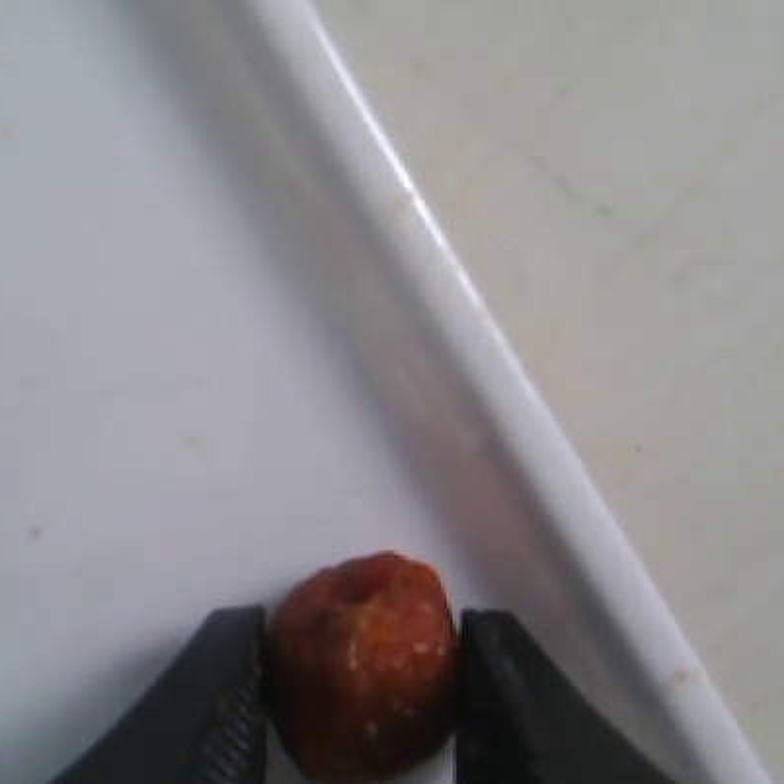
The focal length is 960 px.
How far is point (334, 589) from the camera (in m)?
0.111
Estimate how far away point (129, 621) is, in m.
0.123
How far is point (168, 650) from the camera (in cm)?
12.4
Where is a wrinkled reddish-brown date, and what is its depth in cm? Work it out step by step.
Location: (359, 638)
Edges: (352, 560), (375, 781)
Size in the image = √((375 − 352)² + (781 − 560)²) = 222 px
Actual size ≈ 2.5 cm
Depth = focal length × actual size ÷ size in the image = 960 × 2.5 ÷ 222 = 10.8 cm
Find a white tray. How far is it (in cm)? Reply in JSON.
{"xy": [100, 281], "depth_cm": 11.8}
